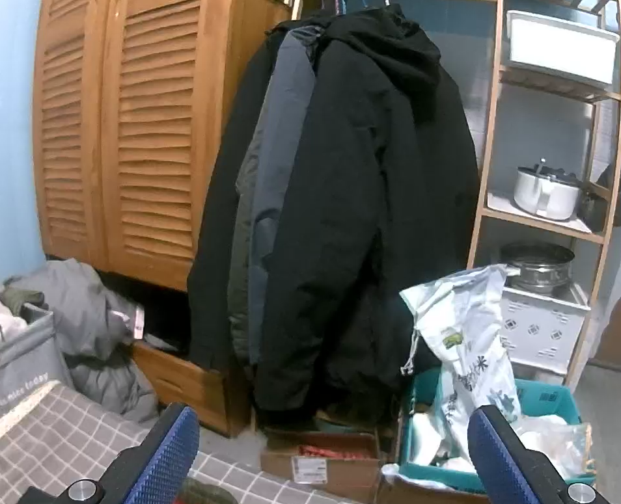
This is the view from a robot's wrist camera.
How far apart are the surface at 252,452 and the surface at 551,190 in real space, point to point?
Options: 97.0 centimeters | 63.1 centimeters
97.0 centimeters
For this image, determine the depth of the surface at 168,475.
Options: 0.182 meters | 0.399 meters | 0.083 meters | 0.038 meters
0.083 meters
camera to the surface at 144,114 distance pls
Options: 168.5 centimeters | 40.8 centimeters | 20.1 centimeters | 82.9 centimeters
82.9 centimeters
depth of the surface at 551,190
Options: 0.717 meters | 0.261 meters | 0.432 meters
0.717 meters
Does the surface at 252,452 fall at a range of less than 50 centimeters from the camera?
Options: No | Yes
No
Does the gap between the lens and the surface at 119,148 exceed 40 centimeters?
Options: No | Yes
Yes
